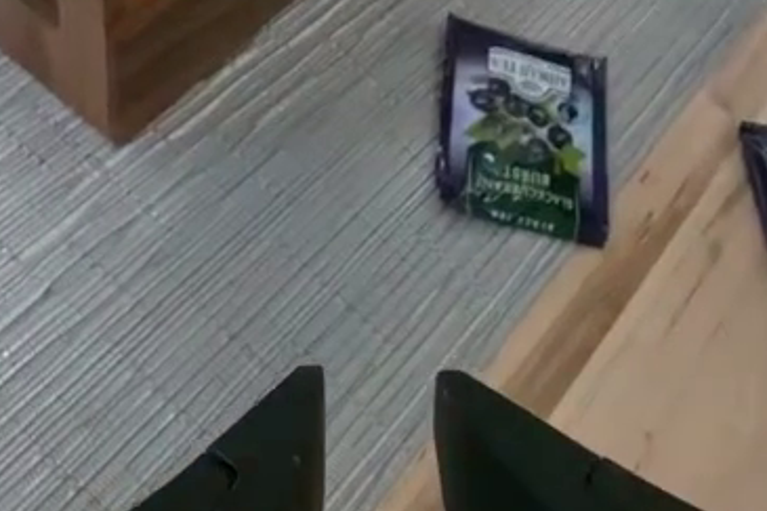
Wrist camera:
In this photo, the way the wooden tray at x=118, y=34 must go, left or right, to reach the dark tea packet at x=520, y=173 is right.
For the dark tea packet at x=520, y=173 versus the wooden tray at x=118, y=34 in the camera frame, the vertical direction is down.
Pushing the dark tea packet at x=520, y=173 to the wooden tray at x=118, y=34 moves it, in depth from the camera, closer
